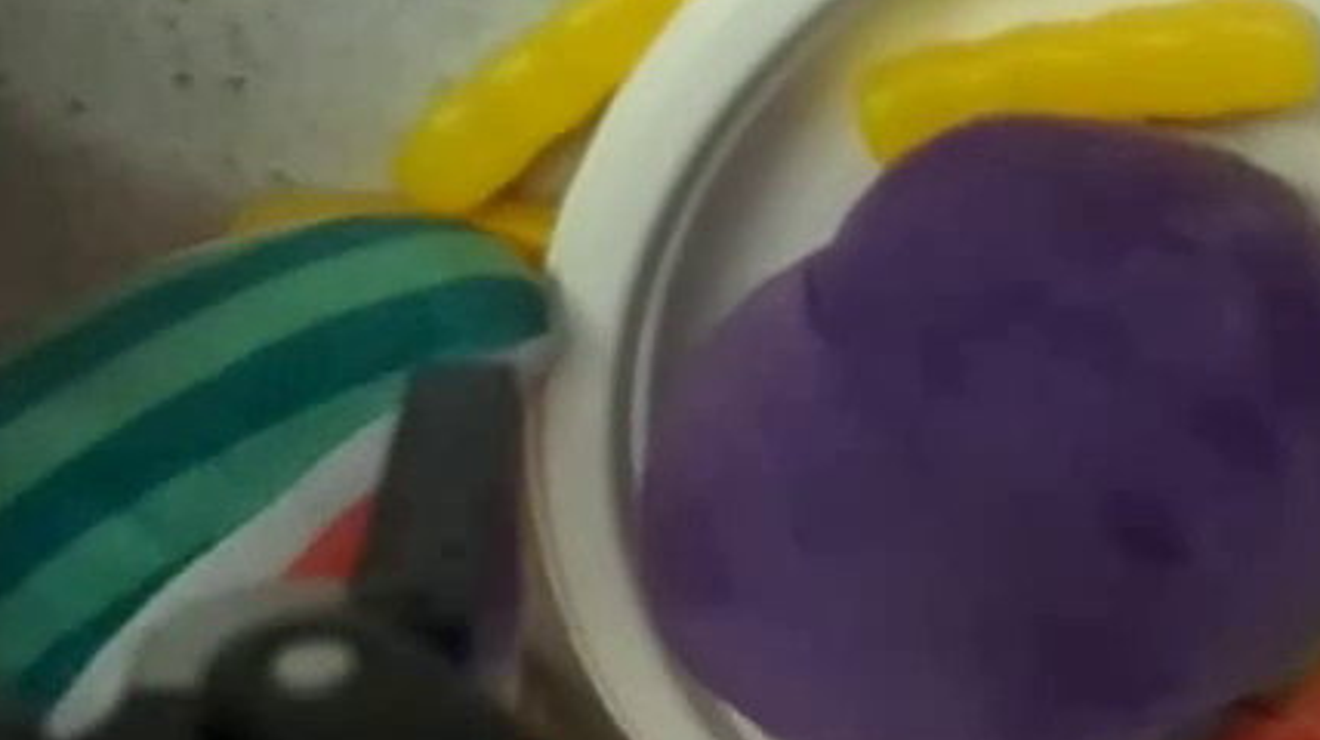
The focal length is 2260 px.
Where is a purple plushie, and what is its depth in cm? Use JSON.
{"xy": [1025, 439], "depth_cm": 23.0}
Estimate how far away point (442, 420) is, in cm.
14.4
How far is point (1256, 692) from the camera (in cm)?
24.7
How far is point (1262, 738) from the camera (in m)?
0.25
